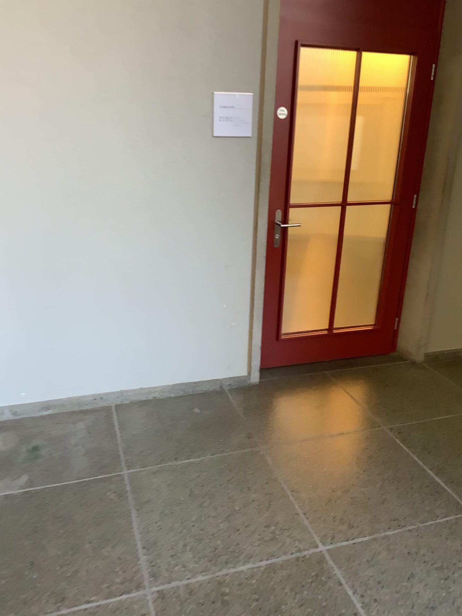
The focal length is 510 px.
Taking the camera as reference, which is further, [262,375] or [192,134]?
[262,375]

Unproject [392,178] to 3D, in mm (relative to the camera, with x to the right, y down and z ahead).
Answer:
(1044, -793, 3293)

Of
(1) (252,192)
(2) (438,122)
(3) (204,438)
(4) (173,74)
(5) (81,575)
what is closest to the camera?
(5) (81,575)

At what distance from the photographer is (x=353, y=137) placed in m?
3.07

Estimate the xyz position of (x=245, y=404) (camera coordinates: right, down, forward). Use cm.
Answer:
(9, 61, 302)

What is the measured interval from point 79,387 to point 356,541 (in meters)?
1.68

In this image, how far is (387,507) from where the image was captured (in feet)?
7.33

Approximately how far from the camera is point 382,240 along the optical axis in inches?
136

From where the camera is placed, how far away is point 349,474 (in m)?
2.44

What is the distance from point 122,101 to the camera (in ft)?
8.15

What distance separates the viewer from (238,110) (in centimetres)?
266

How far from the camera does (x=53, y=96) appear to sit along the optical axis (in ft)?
7.84

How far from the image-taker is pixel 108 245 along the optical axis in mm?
2703

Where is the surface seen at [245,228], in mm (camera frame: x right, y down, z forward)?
(88, -414, 2914)

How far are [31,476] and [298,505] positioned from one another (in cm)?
122

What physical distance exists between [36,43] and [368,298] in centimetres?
249

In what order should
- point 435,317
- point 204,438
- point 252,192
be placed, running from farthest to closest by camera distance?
1. point 435,317
2. point 252,192
3. point 204,438

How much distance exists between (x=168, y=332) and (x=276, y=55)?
161 cm

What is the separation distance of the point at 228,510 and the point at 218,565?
287 millimetres

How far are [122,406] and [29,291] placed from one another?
84 centimetres

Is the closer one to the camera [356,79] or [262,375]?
[356,79]

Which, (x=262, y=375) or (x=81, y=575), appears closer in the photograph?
(x=81, y=575)

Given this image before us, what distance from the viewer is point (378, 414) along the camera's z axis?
294cm
